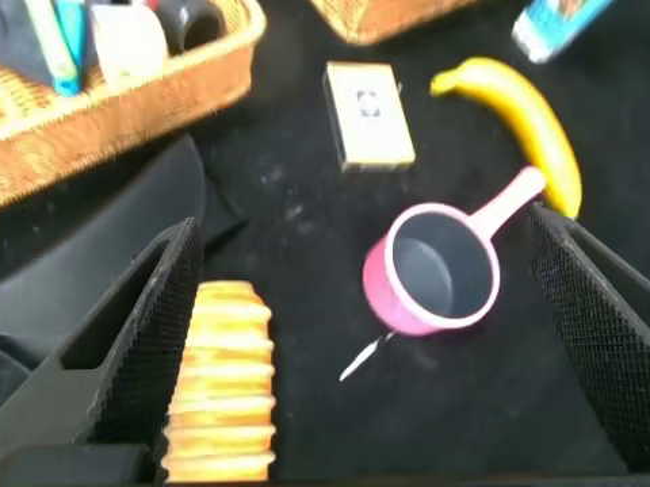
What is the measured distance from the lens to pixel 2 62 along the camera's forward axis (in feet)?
0.967

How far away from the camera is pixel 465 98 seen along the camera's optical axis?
435 millimetres

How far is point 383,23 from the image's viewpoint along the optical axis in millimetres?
420

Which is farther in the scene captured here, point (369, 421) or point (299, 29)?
point (299, 29)

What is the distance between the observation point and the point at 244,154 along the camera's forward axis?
1.121ft

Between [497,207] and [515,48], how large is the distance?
26.5 cm

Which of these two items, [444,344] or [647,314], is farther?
[444,344]

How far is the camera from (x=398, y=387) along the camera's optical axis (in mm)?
312

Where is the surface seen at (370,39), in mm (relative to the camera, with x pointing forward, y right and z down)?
(426, 44, -200)

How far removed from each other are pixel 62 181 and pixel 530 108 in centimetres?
40.2

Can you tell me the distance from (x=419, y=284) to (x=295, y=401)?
0.130m

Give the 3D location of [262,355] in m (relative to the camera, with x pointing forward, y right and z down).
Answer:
(0.266, -0.038, 0.068)

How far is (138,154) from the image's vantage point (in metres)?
0.322

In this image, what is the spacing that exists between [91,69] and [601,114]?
51.2 cm

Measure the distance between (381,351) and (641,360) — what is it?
0.820 feet

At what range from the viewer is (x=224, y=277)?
30.4cm

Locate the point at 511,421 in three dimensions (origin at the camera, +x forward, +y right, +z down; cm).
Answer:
(32.8, 14.1, 13.5)

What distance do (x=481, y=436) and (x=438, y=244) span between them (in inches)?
5.73

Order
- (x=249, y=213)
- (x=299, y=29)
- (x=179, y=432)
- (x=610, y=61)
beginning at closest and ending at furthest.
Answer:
(x=179, y=432) < (x=249, y=213) < (x=299, y=29) < (x=610, y=61)

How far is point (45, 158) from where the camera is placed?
27.6 centimetres

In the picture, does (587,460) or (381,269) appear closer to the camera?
(381,269)

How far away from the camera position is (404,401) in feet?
1.018

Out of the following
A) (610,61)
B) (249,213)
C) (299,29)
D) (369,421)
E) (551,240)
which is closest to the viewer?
(551,240)
